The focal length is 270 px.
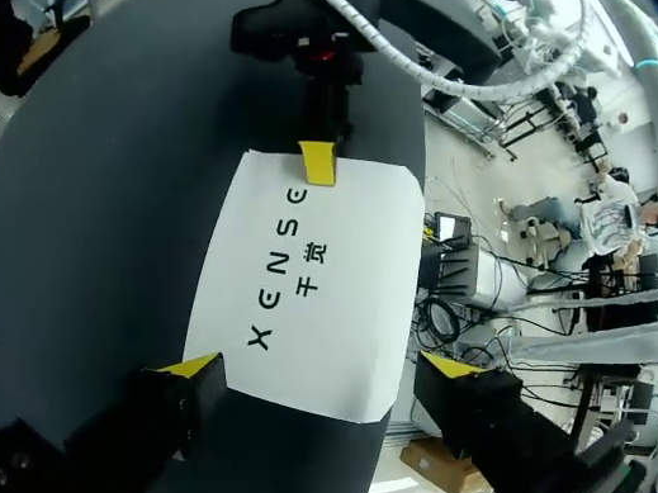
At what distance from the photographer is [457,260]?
1.059 meters

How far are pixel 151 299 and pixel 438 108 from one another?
177.0 centimetres

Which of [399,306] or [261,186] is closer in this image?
[399,306]

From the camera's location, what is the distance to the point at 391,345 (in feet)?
0.539

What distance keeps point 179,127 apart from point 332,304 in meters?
0.257

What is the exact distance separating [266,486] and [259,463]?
35 millimetres

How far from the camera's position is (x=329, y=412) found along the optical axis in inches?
5.80

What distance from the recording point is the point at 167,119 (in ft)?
0.803

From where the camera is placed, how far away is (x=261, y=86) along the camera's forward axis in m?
0.293

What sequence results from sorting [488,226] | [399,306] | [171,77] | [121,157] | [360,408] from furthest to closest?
[488,226]
[171,77]
[121,157]
[399,306]
[360,408]

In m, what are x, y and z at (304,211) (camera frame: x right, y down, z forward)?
(-0.017, -0.026, 0.194)

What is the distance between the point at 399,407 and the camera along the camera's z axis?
3.109ft

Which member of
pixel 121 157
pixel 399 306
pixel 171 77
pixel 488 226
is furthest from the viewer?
pixel 488 226

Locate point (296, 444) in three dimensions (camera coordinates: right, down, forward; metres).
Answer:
(-0.032, 0.199, 0.215)

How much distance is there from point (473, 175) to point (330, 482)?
5.950 ft

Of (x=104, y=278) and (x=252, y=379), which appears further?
(x=104, y=278)

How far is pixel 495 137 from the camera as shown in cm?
146.4

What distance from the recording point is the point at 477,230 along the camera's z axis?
4.777ft

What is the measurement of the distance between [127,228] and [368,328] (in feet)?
0.788

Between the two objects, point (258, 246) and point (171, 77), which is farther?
point (171, 77)

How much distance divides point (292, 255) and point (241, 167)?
0.097 m

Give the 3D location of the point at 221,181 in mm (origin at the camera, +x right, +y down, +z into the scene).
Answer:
(-109, -67, 252)

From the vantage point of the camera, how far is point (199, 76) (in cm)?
26.9
